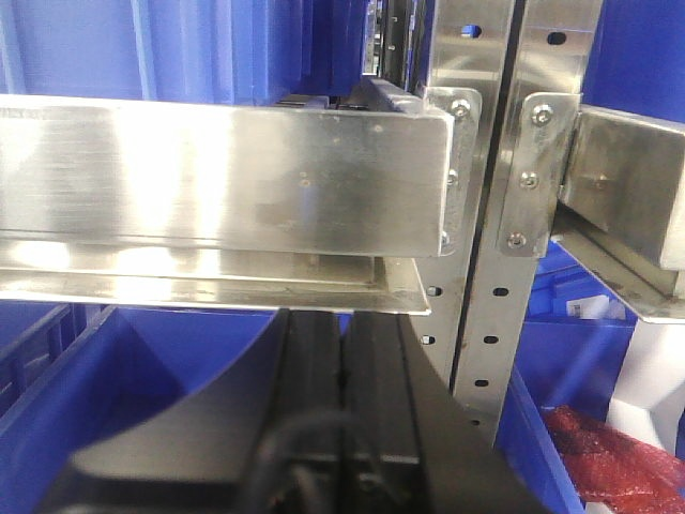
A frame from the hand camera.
1. what depth is the point at [318, 172] at
Measure in inches.
9.6 inches
2. Please report the distance between the lens and the steel beam at [226, 177]. Measure in inches.
9.6 inches
3. Compare the point at [255, 235] with the point at [23, 456]: which one is closer to the camera?
The point at [255, 235]
4. Pick the nearer of the point at [507, 267] and the point at [199, 165].
The point at [199, 165]
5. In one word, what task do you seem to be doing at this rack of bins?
Picking
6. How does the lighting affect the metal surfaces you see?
Bright light leaves shiny glare and reflections on the metal surfaces.
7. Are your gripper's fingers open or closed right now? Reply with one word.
Closed
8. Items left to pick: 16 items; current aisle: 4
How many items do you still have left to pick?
16 items
